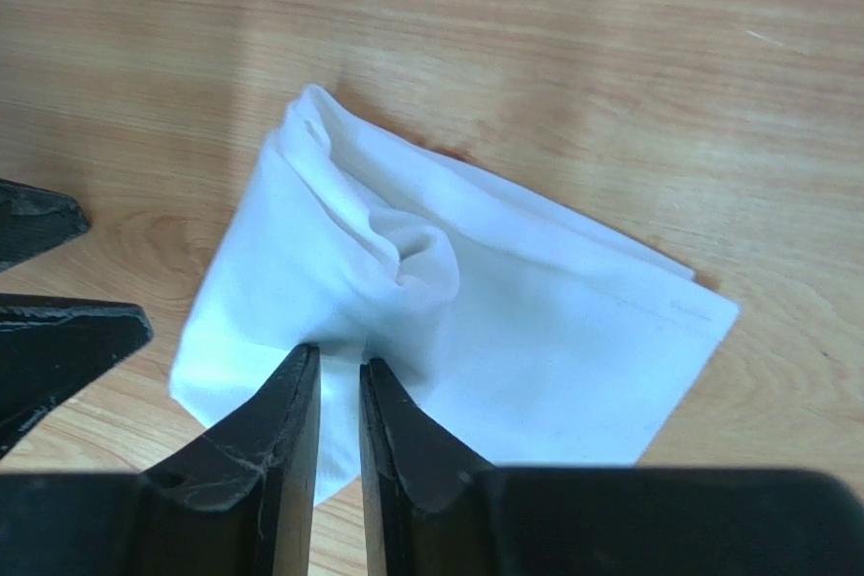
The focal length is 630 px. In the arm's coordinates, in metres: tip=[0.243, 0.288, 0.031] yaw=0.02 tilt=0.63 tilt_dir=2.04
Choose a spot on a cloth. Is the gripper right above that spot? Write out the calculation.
Cloth: at (544, 319)
Where the gripper would land: (336, 373)
Gap right in the picture ≈ 0.045 m
Gap up in the picture ≈ 0.013 m
Picture right, in the arm's axes = (cos(yaw), sin(yaw)) = (cos(0.02), sin(0.02)) = (1.000, 0.020)
Picture up, in the arm's axes = (-sin(yaw), cos(yaw)) = (-0.020, 1.000)
Move = gap right · picture right + gap up · picture up = 0.045 · (1.000, 0.020) + 0.013 · (-0.020, 1.000) = (0.045, 0.014) m
Target = tip + move = (0.243, 0.288) + (0.045, 0.014) = (0.288, 0.302) m
Length of the move = √(0.045² + 0.014²) = 0.047 m
Lined up (within 0.02 m)? 0.047 ≥ 0.02, so no
